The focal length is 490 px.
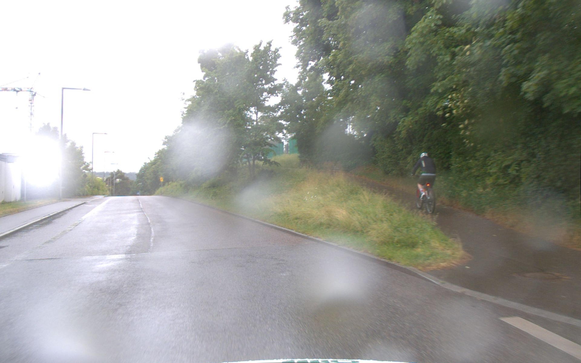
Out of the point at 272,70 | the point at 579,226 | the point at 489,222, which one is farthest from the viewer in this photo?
the point at 272,70

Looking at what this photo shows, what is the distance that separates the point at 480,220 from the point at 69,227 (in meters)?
12.5

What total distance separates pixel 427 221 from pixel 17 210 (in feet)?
62.4

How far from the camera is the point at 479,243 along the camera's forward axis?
9.43 meters

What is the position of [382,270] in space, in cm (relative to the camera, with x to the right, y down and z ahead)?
(141, 142, 788)

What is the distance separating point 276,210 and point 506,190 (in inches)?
316

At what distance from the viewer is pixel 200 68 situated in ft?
136

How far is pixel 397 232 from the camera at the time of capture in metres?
9.65

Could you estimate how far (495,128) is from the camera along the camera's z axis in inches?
568

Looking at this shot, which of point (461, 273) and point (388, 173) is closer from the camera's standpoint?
point (461, 273)

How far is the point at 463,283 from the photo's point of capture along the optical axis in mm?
6792

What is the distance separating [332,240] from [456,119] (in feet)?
25.1

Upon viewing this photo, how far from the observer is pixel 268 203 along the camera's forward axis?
64.1 ft

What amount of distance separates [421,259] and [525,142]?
19.7 feet

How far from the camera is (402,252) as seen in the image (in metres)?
8.63

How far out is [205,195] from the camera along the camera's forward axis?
36988 mm

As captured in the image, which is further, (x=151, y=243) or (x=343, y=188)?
(x=343, y=188)

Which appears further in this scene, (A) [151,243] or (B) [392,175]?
(B) [392,175]

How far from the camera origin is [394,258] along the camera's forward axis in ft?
27.8

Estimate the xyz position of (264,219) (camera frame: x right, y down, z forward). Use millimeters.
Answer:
(-1081, 1361, 16890)

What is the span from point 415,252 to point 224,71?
81.5 ft

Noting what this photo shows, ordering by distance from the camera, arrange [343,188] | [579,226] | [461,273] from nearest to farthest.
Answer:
1. [461,273]
2. [579,226]
3. [343,188]

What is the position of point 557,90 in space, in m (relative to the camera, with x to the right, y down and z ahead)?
(4.70, -1.50, 8.76)
